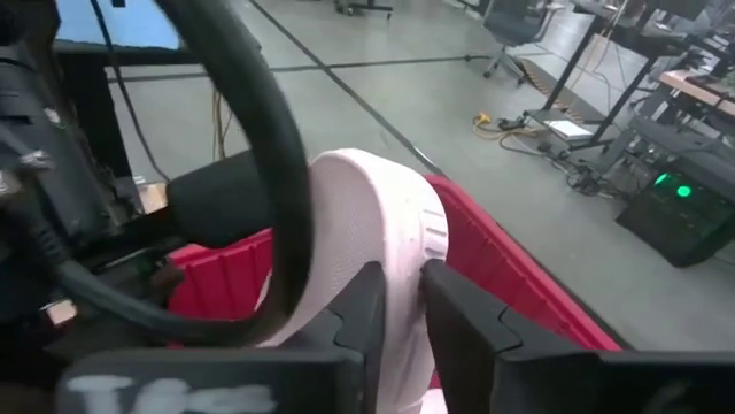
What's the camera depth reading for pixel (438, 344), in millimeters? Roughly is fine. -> 89 millimeters.
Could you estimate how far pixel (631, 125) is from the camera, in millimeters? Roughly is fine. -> 2533 millimeters.
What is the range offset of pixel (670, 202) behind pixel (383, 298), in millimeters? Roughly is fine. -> 2177 millimeters.
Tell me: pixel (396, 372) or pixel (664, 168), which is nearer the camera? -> Pixel (396, 372).
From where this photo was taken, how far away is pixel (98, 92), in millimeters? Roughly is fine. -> 813 millimeters.
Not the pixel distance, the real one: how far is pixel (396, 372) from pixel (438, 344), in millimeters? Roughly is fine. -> 23 millimeters.
